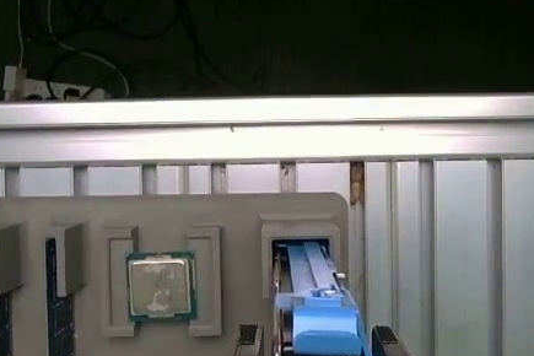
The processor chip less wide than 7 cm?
yes
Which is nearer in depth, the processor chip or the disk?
disk
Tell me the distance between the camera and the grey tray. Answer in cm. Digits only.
27.0
